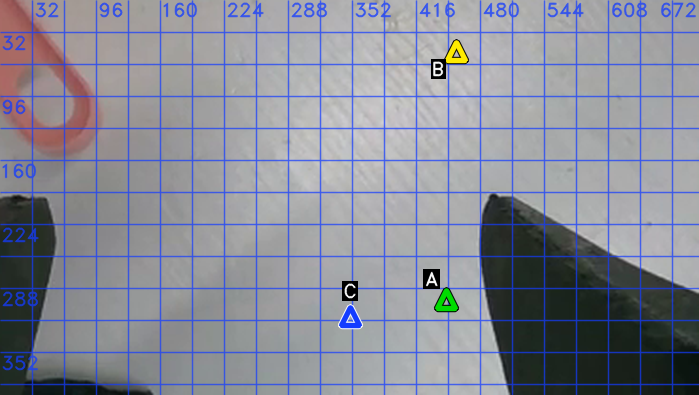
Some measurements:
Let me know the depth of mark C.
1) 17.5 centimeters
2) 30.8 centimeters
2

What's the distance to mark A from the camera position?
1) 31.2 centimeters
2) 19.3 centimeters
1

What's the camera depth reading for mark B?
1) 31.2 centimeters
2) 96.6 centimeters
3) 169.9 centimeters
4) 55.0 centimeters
1

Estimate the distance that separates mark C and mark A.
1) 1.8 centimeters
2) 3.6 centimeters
2

